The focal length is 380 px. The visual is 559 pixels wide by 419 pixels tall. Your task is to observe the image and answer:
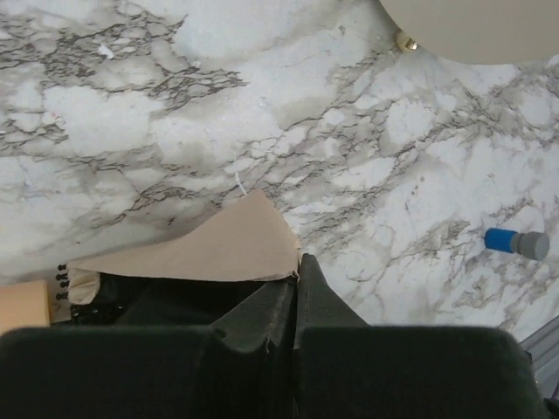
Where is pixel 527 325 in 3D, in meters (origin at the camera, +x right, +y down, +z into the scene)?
(0.367, 0.171, 0.519)

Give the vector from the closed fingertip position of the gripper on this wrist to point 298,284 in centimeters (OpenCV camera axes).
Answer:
(-0.3, 0.1, -3.9)

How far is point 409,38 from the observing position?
334 mm

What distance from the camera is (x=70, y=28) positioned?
0.769 ft

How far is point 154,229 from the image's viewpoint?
0.267 meters

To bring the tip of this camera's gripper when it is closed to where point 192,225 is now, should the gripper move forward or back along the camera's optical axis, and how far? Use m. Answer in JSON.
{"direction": "forward", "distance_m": 0.130}

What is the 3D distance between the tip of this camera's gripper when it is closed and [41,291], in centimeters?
14.8

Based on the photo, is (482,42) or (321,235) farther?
(321,235)

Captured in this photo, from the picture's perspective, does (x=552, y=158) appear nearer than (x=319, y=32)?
No

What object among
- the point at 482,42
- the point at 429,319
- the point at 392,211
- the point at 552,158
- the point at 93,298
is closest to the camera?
the point at 93,298

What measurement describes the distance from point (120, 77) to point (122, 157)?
0.164 feet

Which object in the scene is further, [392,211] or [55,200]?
[392,211]

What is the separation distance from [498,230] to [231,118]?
0.352 meters

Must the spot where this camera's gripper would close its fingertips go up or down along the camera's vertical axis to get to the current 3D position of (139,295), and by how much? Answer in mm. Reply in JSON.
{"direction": "down", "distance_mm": 27}

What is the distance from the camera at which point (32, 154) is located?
233 millimetres

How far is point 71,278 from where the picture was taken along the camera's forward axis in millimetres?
217

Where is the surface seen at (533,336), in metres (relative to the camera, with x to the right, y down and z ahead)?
(0.385, 0.193, 0.531)

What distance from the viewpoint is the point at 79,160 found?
0.799ft

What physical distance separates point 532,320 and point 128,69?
0.604 metres

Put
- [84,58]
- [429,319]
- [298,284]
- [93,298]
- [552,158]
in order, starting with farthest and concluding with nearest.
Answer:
[552,158] → [429,319] → [84,58] → [93,298] → [298,284]

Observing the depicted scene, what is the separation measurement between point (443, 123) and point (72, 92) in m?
0.335

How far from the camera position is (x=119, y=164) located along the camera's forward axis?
25.4 centimetres

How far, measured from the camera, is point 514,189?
46.6 cm

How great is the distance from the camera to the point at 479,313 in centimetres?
45.8

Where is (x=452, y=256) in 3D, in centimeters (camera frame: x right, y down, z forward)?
(20.2, 5.4, 42.0)

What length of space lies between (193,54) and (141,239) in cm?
13.1
